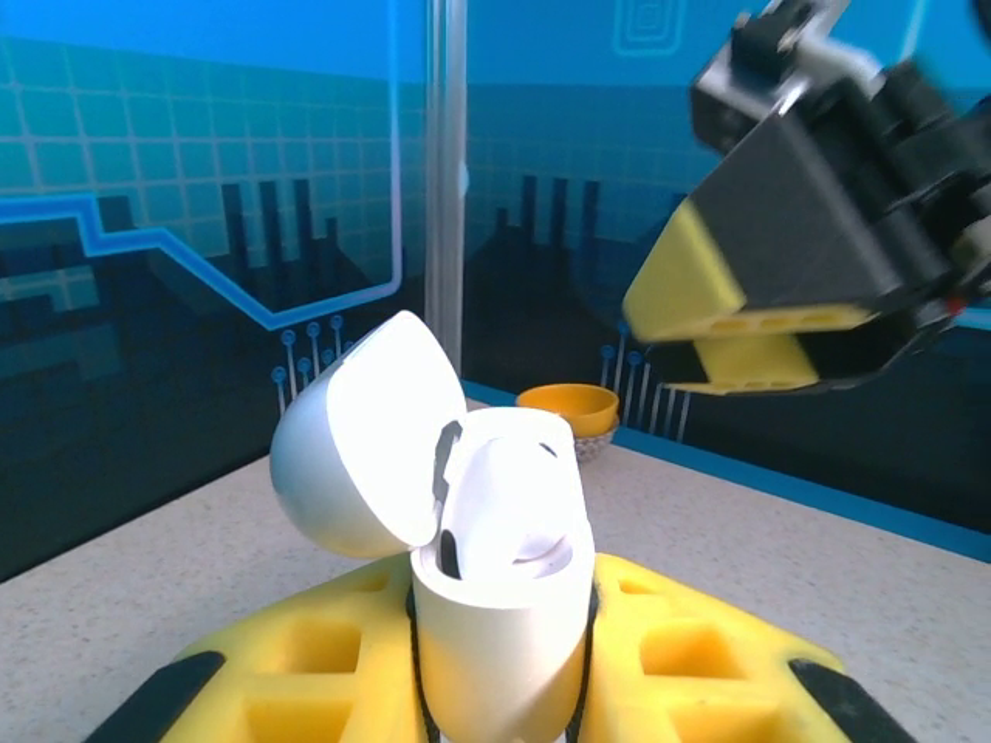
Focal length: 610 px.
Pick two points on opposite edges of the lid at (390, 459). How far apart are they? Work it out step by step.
Actual span ≈ 2.1 cm
Edge pixels: (319, 376), (438, 516)
Span in the image = √((438 - 319)² + (516 - 376)²) = 184 px
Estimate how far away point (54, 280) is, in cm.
47.4
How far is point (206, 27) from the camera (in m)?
0.530
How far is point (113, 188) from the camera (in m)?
0.496
